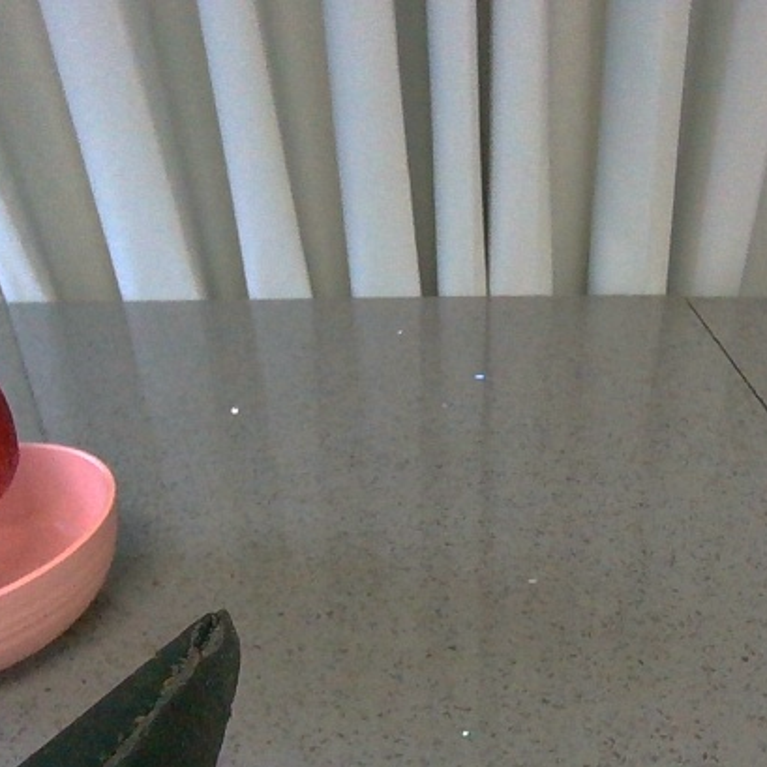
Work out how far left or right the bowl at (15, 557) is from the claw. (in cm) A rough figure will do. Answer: 22 centimeters left
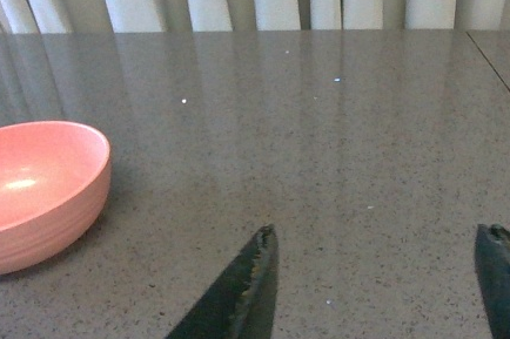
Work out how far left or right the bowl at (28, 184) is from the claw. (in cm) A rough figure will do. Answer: 24 centimeters left
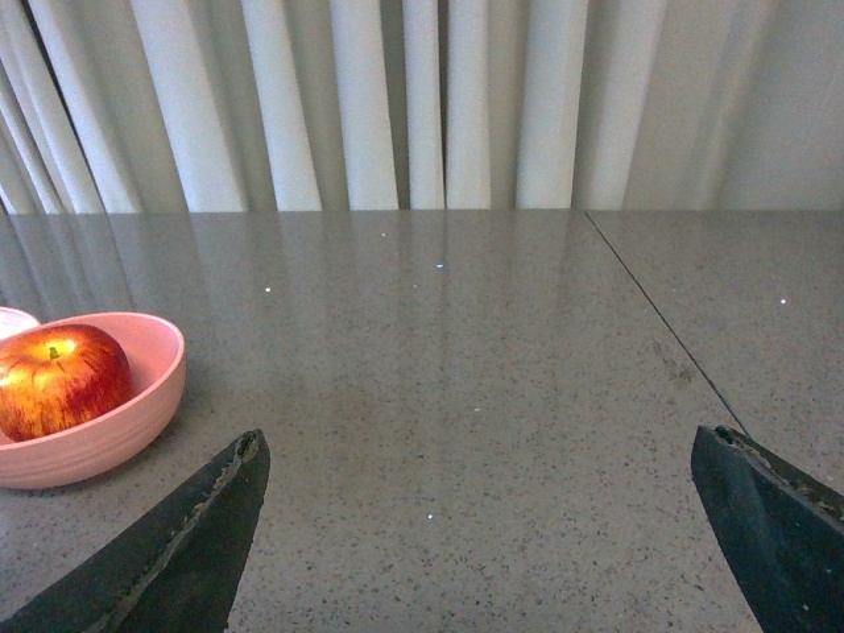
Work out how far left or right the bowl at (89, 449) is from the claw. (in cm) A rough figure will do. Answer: 18 centimeters left
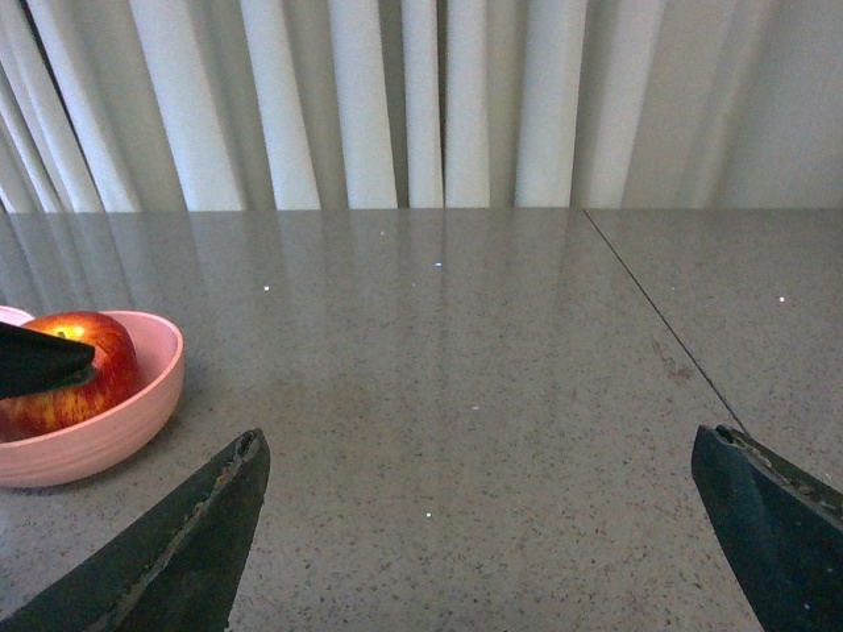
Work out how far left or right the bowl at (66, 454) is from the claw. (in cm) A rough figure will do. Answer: 19 centimeters left
